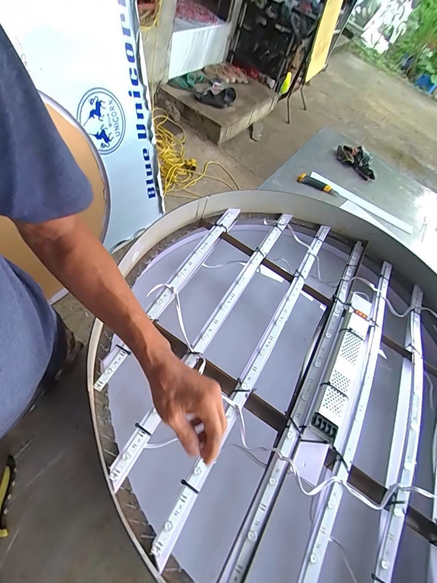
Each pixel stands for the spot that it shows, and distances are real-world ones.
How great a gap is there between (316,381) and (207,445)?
28.8 centimetres

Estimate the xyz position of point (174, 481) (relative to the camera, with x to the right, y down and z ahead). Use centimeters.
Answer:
(-7.7, 33.2, 52.0)

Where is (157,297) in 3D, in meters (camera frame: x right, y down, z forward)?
(-0.120, 0.012, 0.583)

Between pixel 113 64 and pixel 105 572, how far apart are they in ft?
5.316

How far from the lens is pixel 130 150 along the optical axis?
4.926 ft

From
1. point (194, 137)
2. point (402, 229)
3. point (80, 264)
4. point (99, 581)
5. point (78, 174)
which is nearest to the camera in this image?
point (78, 174)

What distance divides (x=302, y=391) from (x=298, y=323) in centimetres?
21.8

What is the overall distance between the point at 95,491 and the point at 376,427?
62.4 centimetres

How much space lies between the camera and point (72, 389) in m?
0.572

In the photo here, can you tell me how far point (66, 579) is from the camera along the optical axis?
43.0 centimetres

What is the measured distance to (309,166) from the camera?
3.840ft

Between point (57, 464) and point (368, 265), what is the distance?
94.3 cm

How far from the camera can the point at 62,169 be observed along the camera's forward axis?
279mm

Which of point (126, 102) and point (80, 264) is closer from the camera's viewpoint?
point (80, 264)

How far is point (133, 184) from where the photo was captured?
1590 mm

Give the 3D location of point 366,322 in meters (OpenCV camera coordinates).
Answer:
(0.339, 0.071, 0.680)

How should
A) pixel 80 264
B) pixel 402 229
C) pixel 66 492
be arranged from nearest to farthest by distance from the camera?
1. pixel 80 264
2. pixel 66 492
3. pixel 402 229

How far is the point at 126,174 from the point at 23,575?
60.02 inches

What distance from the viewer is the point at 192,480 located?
45.9 cm

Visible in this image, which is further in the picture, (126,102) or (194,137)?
(194,137)

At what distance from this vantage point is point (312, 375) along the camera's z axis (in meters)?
0.585

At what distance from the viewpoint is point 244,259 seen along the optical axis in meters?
0.748
